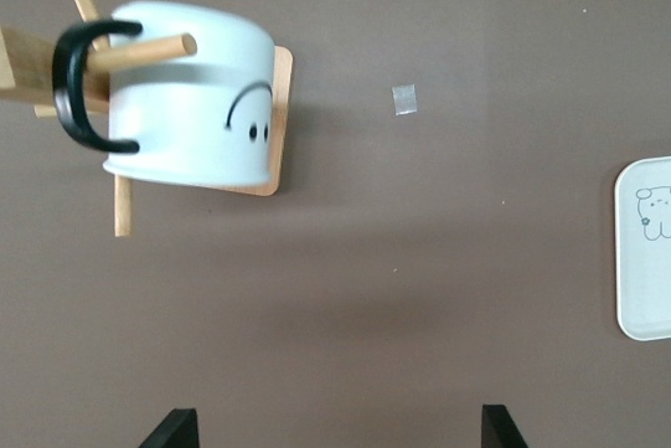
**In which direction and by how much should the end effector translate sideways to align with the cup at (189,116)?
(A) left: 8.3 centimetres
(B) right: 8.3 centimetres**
A

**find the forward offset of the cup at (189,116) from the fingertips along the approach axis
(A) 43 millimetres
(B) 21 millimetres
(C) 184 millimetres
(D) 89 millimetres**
D

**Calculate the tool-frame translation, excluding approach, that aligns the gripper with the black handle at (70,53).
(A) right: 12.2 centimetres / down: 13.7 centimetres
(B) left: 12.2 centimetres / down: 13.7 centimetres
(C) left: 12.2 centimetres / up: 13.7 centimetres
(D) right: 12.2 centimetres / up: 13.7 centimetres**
C

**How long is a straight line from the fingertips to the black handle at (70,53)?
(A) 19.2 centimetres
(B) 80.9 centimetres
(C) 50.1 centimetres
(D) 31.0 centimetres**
A

